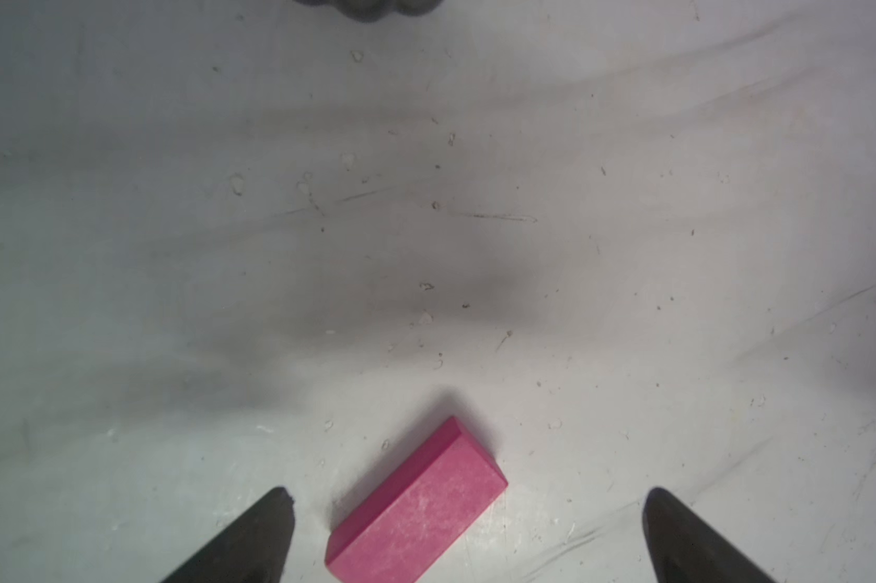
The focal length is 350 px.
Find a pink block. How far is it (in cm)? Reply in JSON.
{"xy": [388, 542], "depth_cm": 12.0}
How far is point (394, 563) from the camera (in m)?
0.122
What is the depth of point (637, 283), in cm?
14.8
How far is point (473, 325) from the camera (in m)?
0.132
